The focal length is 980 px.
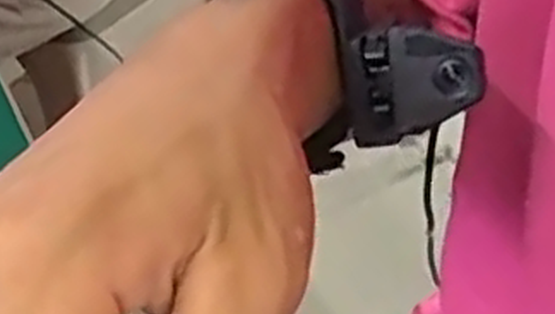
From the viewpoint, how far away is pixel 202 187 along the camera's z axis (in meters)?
0.196

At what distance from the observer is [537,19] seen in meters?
0.349

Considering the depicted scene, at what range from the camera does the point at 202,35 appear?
24.8 cm

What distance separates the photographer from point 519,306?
392mm

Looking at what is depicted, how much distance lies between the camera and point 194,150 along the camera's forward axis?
0.200 metres

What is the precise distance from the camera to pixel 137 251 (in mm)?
185

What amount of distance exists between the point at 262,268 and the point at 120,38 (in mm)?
794

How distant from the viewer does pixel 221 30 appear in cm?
25.1

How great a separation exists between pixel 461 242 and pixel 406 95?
0.137m

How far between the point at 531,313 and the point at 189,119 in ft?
0.736

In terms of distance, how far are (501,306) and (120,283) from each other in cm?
25.7

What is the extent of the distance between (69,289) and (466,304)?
29.0cm

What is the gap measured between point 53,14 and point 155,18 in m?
0.133

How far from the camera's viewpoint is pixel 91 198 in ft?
0.607

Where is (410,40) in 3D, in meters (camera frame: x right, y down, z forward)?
(0.040, -0.035, 0.306)

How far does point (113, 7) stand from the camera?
0.945m

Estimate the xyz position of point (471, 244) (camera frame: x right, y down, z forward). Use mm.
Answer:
(81, 37, 414)

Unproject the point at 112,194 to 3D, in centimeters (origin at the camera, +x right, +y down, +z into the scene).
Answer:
(-3.2, 0.7, 18.7)
